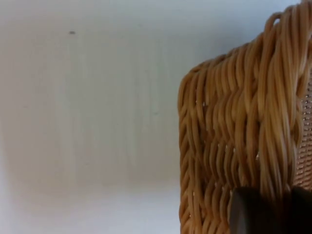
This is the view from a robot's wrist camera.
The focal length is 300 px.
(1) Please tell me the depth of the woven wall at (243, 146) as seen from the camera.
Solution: 12.5 cm
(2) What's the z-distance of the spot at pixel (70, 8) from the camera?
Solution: 24.7 cm
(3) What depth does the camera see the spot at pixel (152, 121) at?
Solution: 29.0 cm
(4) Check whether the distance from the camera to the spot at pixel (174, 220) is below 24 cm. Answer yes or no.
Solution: No
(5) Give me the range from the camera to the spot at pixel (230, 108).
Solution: 13.4 cm
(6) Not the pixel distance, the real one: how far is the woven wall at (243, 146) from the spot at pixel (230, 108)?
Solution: 1.8 cm
